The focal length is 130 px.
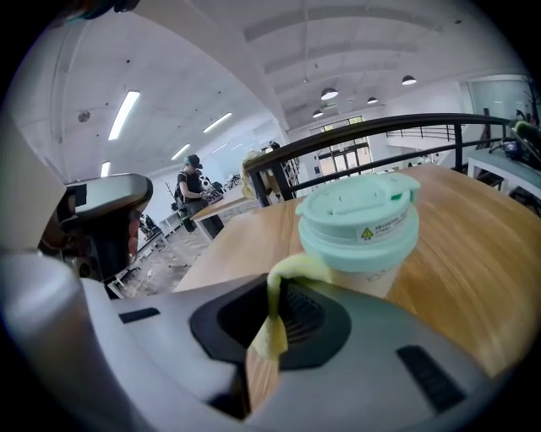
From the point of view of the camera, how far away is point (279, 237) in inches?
15.54

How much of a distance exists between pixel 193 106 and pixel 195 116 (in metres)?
0.532

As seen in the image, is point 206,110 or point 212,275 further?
point 206,110

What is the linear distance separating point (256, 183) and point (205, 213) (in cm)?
84.4

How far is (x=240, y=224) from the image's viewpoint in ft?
1.983

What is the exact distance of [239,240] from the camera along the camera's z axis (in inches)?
18.46

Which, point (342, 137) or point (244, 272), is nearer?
point (244, 272)

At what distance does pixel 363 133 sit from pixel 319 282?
0.744 meters

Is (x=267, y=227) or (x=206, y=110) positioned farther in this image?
(x=206, y=110)

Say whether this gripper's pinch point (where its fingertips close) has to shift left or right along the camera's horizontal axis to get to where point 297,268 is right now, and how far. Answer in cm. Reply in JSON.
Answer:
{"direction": "right", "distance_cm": 2.3}

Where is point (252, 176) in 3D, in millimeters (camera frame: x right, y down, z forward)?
(-138, -215, 735)

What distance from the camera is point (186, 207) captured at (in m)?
1.570

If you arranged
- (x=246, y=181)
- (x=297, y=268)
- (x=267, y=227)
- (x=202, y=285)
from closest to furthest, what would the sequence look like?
(x=297, y=268), (x=202, y=285), (x=267, y=227), (x=246, y=181)

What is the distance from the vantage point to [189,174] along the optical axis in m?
1.458

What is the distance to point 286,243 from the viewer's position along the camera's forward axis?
1.174 ft

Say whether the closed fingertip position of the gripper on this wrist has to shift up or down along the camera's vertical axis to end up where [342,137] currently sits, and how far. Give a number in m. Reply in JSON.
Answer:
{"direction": "up", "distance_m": 0.434}

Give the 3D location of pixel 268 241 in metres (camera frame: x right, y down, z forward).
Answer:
(-0.023, 0.092, 0.397)

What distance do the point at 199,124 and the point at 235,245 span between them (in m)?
5.592

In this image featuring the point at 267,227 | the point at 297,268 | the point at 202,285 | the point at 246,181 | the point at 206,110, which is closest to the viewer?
the point at 297,268

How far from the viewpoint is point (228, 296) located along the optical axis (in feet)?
0.209

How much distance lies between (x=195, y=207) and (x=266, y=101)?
258.7 centimetres

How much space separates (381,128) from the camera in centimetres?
46.7

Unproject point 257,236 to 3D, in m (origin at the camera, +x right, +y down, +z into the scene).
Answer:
(-0.064, 0.086, 0.446)

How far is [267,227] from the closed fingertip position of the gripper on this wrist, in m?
0.373

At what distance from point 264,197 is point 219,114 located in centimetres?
498.9

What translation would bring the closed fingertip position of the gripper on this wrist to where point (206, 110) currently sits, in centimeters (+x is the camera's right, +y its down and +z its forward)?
(-240.9, -363.8, 332.8)

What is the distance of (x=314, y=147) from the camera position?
0.592 metres
